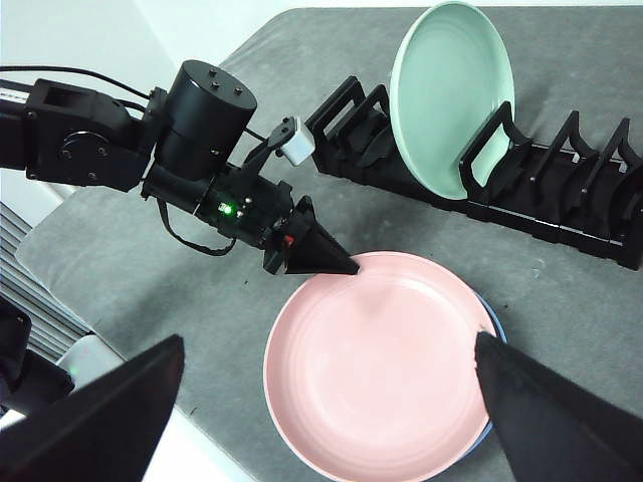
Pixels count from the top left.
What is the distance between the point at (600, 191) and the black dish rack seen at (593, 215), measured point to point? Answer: 0.032 m
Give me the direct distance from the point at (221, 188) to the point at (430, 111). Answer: 0.234 m
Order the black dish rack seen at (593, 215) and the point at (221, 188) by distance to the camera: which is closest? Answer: The point at (221, 188)
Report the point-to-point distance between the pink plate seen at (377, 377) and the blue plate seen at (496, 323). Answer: 0.118 m
